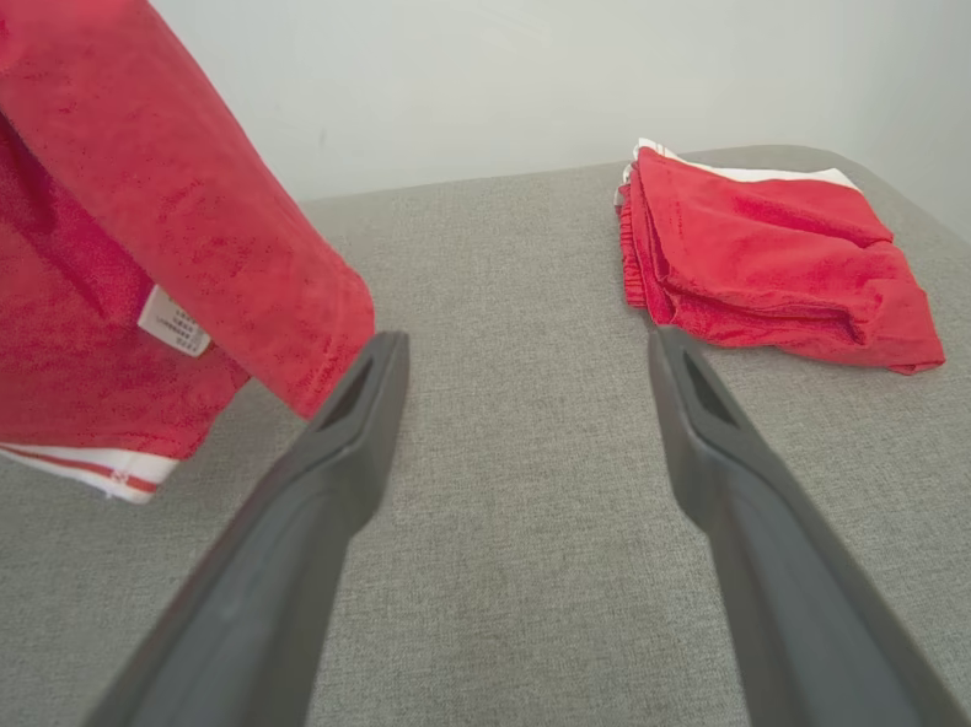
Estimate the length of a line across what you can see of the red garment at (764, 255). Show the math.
Real size ≈ 15.1 cm
Edges: (621, 233), (912, 278)
Size in pixels = √((912 - 621)² + (278 - 233)²) = 294 px
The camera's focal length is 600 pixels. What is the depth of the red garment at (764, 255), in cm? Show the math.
Depth = focal length · real size / size in pixels = 600 · 15.1 / 294 = 30.8 cm
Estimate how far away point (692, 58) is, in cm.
61.0
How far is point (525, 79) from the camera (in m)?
0.606
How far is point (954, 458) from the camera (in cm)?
25.5
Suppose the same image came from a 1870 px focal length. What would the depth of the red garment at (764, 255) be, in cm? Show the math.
Depth = focal length · real size / size in pixels = 1870 · 15.1 / 294 = 96.0 cm
